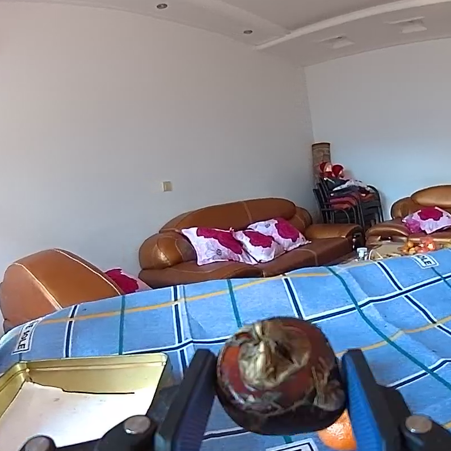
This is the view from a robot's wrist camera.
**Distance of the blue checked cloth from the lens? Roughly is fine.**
16 inches.

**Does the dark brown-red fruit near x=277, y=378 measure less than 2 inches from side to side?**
Yes.

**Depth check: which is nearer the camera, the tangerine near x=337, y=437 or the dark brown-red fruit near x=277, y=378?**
The dark brown-red fruit.

